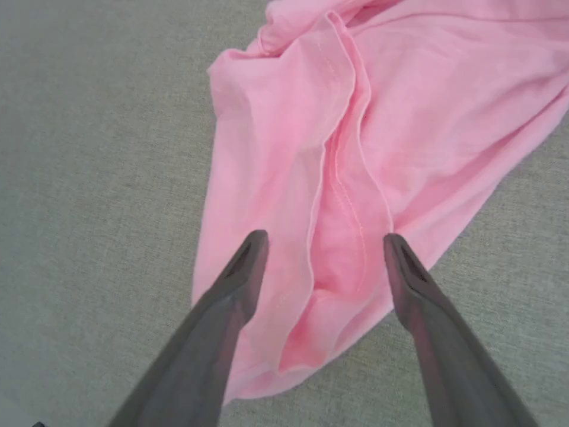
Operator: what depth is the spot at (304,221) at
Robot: 4.8in.
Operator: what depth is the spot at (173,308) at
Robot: 6.8in.
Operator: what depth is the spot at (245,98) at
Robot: 5.7in.
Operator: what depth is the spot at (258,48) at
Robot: 6.2in.
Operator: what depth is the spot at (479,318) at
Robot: 4.8in.
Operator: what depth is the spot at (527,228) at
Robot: 4.8in.
